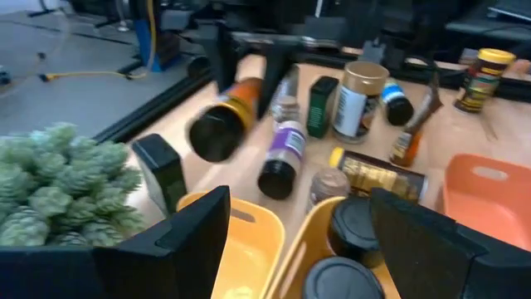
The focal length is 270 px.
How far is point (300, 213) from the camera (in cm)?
31.4
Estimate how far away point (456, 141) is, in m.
0.434
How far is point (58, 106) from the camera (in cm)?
207.7
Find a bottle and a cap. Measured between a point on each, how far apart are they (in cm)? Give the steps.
Bottle: pixel (395, 103), depth: about 45.2 cm
Cap: pixel (277, 177), depth: about 31.0 cm
Offset across the image: about 23.2 cm
Depth offset = 45.2 - 31.0 = 14.2 cm
Total distance = sqrt(offset across the image^2 + depth offset^2) = sqrt(23.2^2 + 14.2^2) = 27.2 cm
